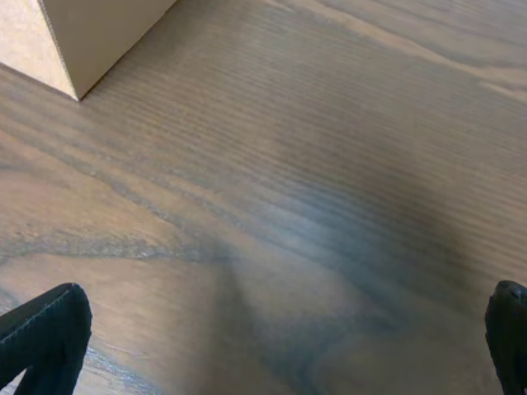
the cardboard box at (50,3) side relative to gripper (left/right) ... Left.
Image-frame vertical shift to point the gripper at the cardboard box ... Up.
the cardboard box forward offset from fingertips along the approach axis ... 115 millimeters.
